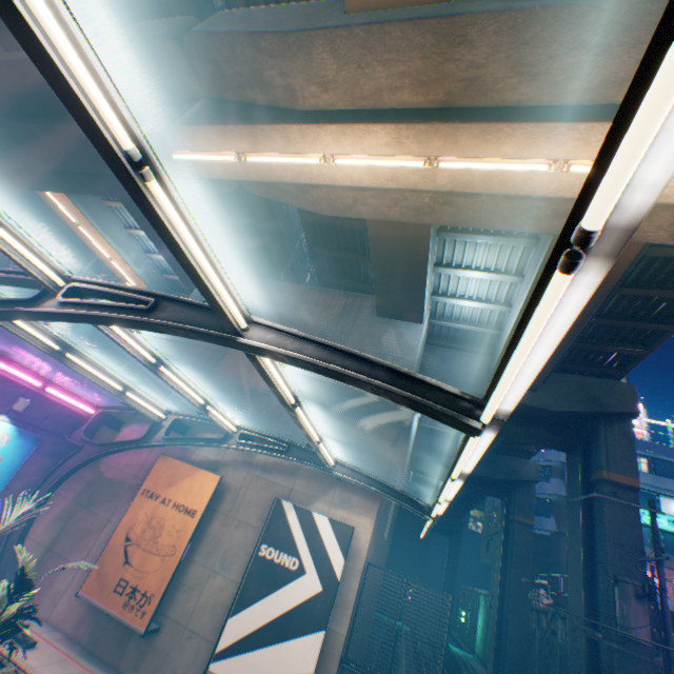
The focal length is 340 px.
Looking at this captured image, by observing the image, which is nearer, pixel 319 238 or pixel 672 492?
pixel 319 238

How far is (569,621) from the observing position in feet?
43.6

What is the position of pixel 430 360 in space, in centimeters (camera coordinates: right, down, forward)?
(490, 124, 1770)

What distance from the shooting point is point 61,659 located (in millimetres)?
9070

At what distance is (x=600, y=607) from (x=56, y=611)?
18525 mm

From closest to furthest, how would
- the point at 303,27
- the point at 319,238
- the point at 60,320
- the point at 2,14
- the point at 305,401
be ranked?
the point at 2,14
the point at 60,320
the point at 303,27
the point at 305,401
the point at 319,238

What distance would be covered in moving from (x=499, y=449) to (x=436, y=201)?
81.0ft

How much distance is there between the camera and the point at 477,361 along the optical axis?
17.2 metres

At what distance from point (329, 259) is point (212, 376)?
756 centimetres

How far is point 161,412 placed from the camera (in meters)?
12.1

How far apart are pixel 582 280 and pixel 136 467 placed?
50.6 ft

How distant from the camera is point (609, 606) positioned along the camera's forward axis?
39.1 ft

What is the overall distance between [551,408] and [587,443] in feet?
8.03

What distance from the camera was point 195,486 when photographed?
37.4 feet

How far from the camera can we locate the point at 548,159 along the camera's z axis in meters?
6.63

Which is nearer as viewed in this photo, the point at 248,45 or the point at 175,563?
the point at 248,45

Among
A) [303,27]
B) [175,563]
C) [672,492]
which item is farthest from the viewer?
[672,492]

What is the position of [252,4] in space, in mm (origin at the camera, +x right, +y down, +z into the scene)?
(-2231, -8742, 8867)

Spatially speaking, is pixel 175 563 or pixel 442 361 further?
pixel 442 361

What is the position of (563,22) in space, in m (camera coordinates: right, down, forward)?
(3.71, -5.13, 5.50)

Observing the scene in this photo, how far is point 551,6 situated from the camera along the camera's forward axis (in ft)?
17.7

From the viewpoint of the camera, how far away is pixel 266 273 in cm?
1856

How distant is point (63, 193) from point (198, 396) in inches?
466
